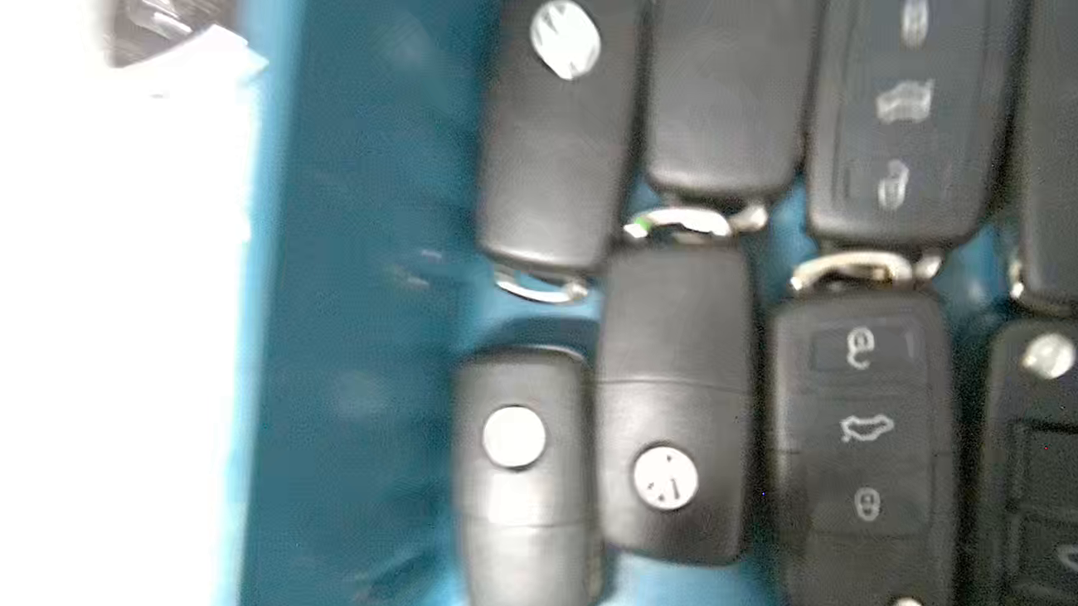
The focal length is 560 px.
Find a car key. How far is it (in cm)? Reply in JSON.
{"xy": [521, 424], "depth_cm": 12.2}
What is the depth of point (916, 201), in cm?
10.1
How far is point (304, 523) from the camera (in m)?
0.099
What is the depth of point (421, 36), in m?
0.105
